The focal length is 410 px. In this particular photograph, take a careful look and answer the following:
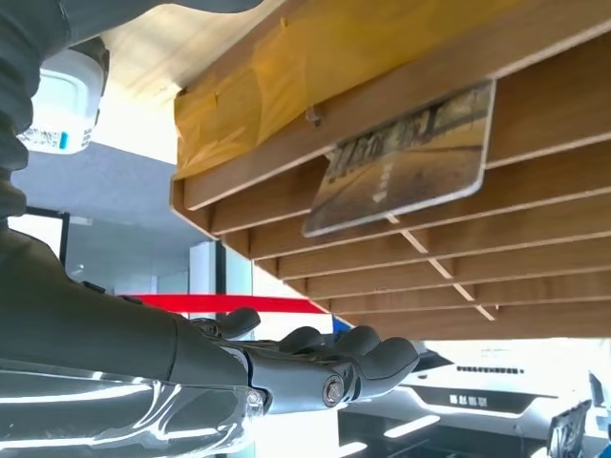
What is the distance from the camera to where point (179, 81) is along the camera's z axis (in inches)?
8.64

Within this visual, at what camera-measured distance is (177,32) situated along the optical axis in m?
0.189

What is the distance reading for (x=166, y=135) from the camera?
273 millimetres

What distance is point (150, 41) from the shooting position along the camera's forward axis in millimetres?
193

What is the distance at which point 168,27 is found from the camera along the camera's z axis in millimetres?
186

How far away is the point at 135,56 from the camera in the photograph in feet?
0.664

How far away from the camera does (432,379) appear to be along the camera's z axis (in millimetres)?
7532
